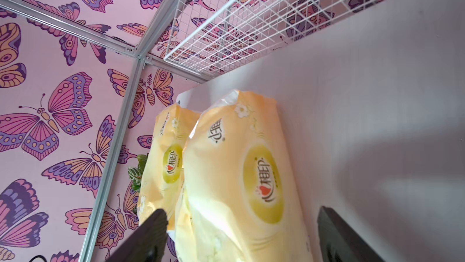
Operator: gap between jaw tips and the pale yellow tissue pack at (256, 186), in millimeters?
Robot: 17 mm.
